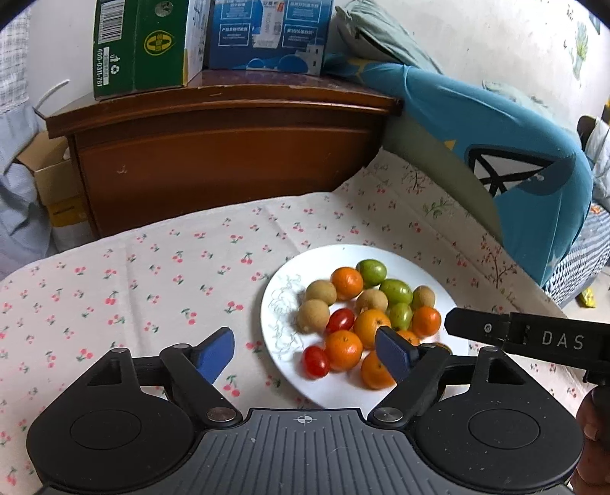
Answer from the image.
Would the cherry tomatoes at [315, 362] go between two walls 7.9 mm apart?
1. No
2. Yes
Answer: 1
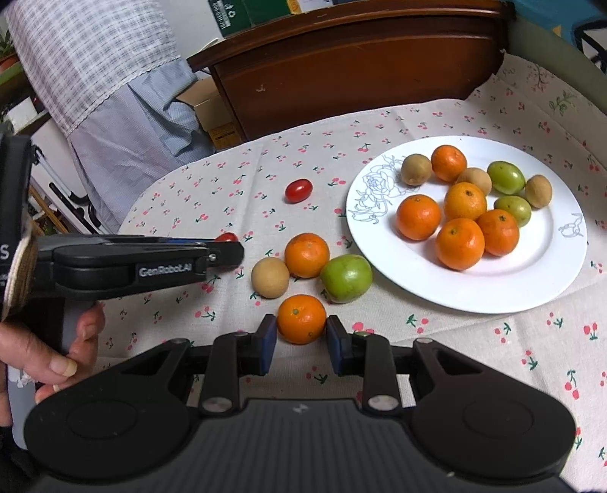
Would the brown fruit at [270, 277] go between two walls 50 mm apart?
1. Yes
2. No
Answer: 1
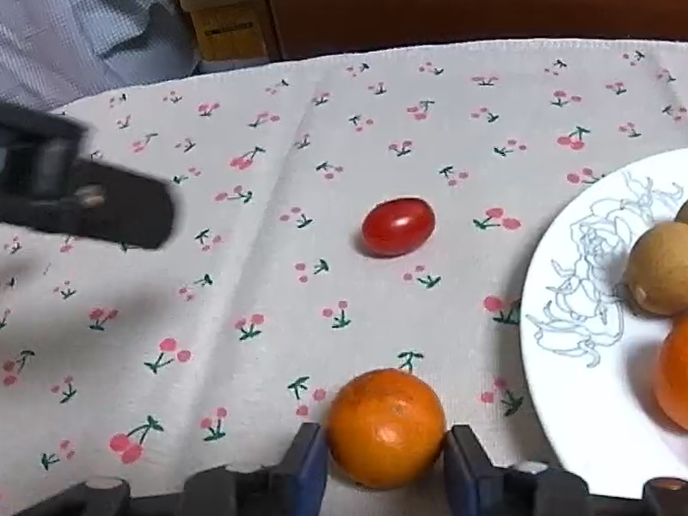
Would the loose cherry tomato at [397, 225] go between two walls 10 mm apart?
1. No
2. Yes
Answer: 1
